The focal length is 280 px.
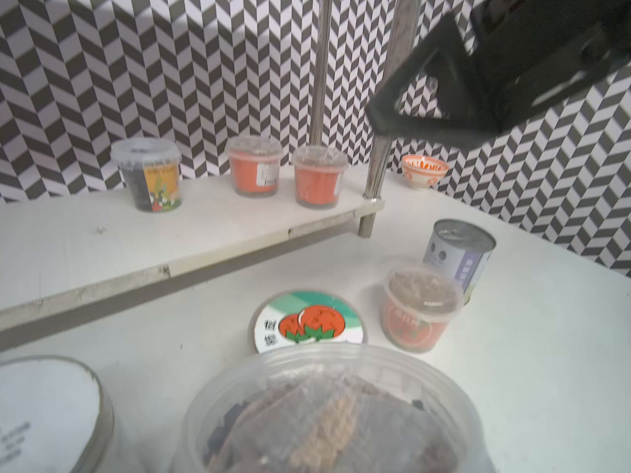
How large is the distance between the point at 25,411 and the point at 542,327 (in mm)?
465

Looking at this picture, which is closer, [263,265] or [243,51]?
[263,265]

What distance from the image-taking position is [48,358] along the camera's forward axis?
142mm

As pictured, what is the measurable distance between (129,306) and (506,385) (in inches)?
15.63

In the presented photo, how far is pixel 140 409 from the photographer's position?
0.214 metres

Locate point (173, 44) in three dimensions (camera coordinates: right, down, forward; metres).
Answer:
(-0.236, -0.298, 0.482)

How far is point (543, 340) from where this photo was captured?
0.317 meters

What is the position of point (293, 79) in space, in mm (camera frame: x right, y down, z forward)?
(-47, -324, 635)

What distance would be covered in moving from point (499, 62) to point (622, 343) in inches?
15.15

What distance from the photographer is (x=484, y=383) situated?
263 millimetres

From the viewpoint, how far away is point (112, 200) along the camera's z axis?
14.10 inches

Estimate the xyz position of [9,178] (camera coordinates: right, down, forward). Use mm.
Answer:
(-457, -80, 425)

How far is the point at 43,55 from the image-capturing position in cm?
40.4

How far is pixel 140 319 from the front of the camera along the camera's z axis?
0.287m

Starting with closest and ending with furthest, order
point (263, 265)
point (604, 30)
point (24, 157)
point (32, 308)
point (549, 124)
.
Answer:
point (604, 30) → point (32, 308) → point (263, 265) → point (24, 157) → point (549, 124)

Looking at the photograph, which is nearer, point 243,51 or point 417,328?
point 417,328

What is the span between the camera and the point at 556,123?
562 mm

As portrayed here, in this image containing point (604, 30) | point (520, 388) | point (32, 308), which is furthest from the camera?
point (520, 388)

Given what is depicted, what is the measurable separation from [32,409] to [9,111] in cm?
47.3

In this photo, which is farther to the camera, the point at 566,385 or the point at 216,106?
the point at 216,106

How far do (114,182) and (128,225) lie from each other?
0.260 m

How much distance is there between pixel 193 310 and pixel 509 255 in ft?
1.641

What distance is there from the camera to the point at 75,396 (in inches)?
5.03
